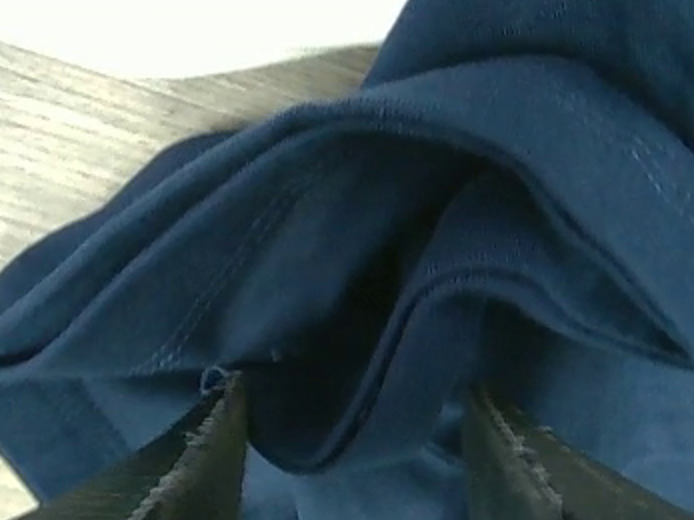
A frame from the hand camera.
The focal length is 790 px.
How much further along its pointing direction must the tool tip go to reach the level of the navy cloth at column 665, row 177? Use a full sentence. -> The navy cloth at column 665, row 177 lies ahead of the gripper tips, along the gripper axis, by 7 mm.
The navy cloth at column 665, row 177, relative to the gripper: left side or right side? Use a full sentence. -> The lateral correction needed for the navy cloth at column 665, row 177 is to the right.
